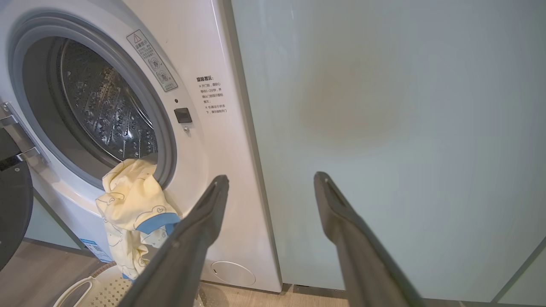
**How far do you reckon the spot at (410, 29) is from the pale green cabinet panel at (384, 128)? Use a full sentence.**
The distance of the spot at (410, 29) from the pale green cabinet panel at (384, 128) is about 10.4 centimetres.

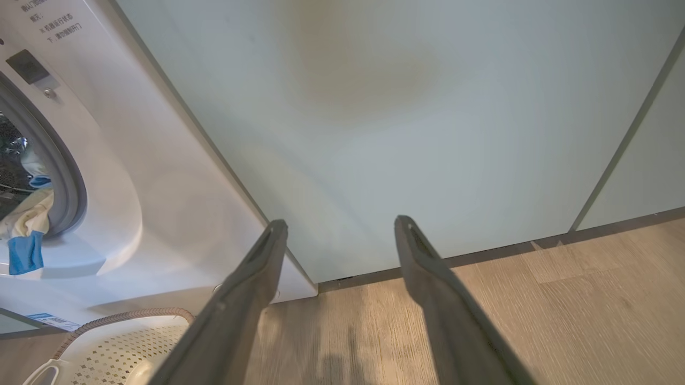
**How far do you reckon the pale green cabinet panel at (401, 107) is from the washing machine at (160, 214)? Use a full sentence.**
The distance of the pale green cabinet panel at (401, 107) from the washing machine at (160, 214) is about 29.0 centimetres.

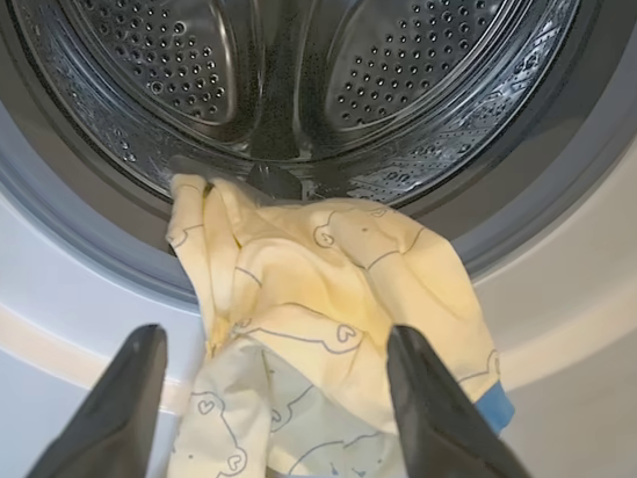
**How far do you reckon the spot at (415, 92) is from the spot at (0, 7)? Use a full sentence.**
The distance of the spot at (415, 92) from the spot at (0, 7) is about 42.5 centimetres.

